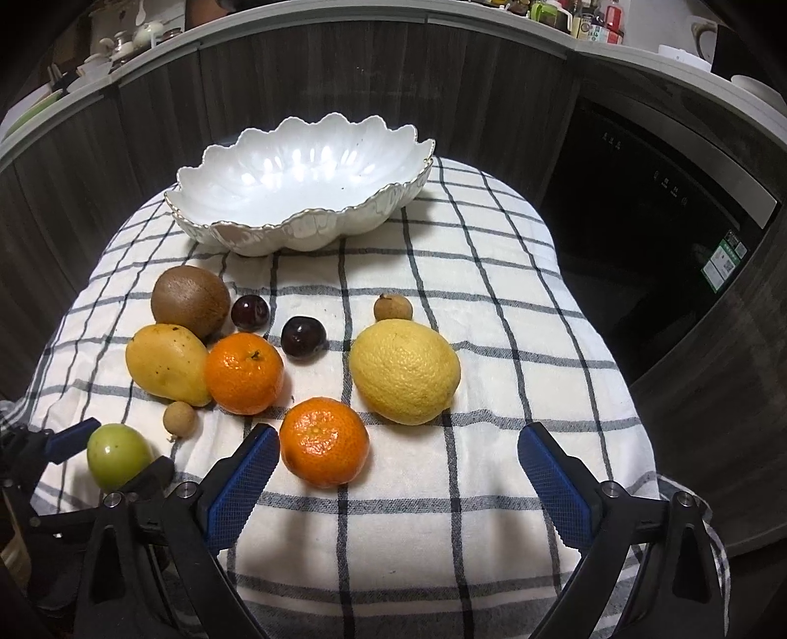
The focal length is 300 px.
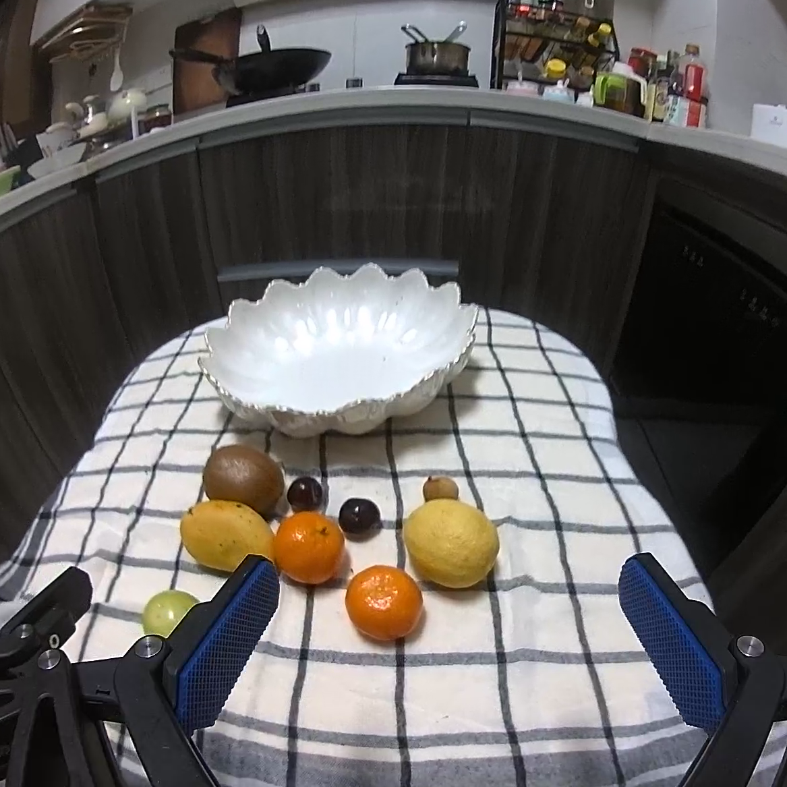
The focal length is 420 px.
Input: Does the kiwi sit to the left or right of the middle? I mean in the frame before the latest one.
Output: left
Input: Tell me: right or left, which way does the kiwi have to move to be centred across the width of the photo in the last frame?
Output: right
